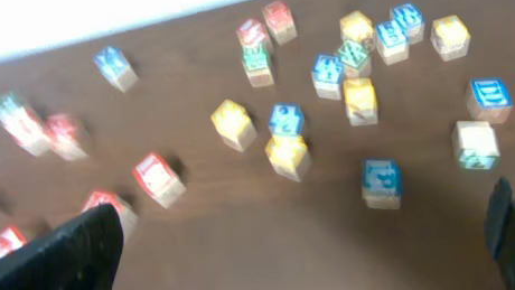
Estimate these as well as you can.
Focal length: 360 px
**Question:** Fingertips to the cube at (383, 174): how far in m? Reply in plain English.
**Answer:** The gap from the gripper tips to the cube at (383, 174) is around 0.253 m.

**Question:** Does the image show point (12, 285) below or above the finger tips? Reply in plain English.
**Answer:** Point (12, 285) appears below the finger tips in the image.

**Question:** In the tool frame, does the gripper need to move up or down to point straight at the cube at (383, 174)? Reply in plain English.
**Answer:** To aim directly at the cube at (383, 174), the end effector must shift, in its own frame, down.

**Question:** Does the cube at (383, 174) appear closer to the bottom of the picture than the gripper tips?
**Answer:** No.

